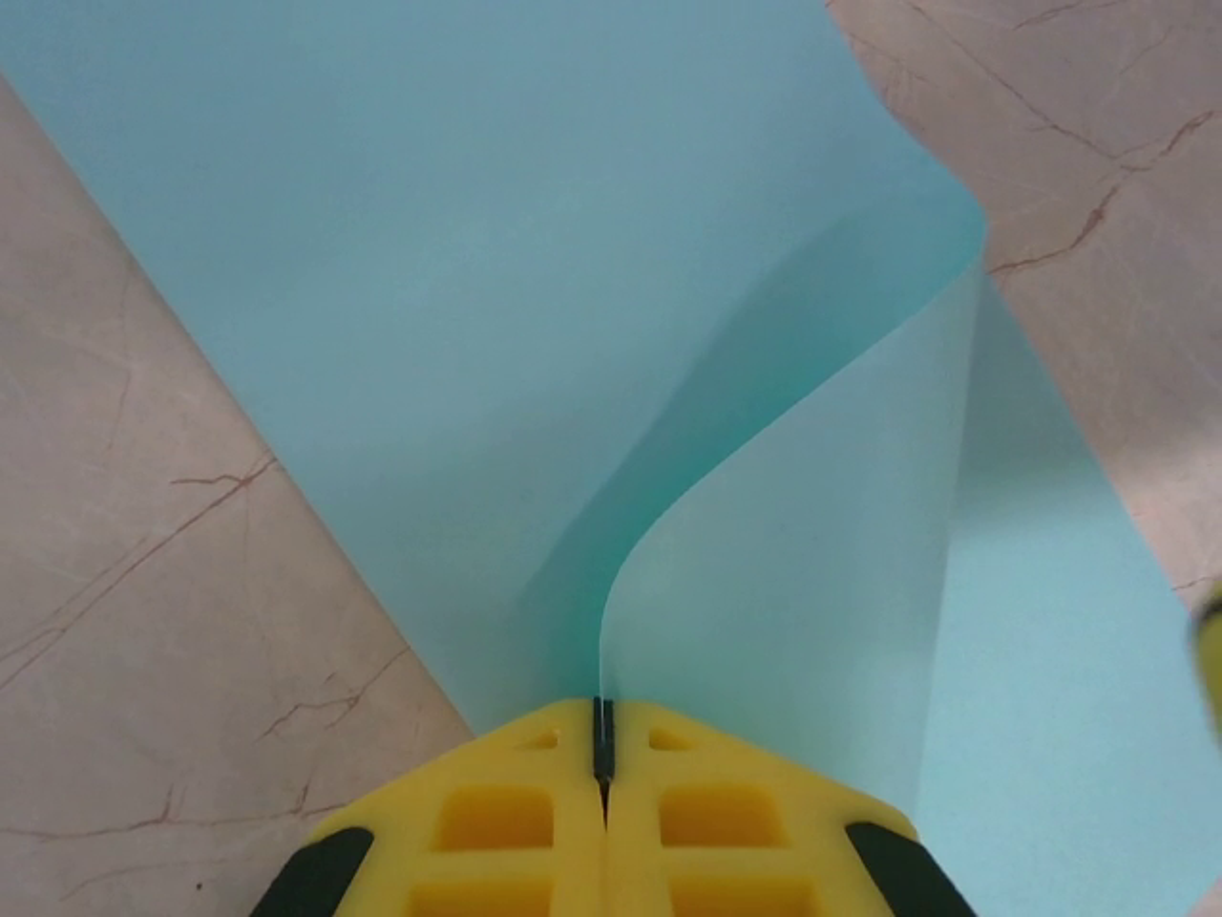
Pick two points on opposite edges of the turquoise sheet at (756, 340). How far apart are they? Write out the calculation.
True span ~ 9.9 cm
Opposite edges: (385, 605), (964, 193)
Span in pixels = sqrt((964 - 385)**2 + (605 - 193)**2) = 711 px
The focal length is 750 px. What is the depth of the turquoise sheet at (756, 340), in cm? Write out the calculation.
Distance = focal length * true span / span in pixels = 750 * 9.9 / 711 = 10.4 cm
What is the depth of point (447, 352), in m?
0.093
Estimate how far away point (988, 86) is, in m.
0.109
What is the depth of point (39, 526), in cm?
8.4
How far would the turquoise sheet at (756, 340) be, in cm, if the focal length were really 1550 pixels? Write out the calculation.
Distance = focal length * true span / span in pixels = 1550 * 9.9 / 711 = 21.6 cm
